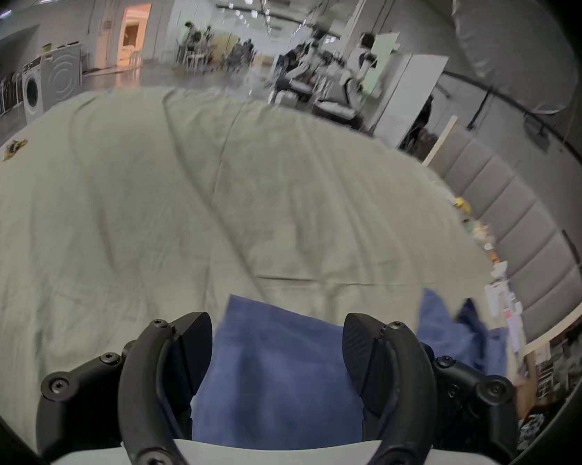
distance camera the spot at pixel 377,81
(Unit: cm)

about 258.2 cm

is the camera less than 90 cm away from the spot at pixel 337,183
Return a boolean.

true

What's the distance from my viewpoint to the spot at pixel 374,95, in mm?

about 2757 mm

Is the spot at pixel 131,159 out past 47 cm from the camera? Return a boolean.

false

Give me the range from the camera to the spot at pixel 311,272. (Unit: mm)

about 211 mm

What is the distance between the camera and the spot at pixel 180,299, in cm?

about 14.0 cm

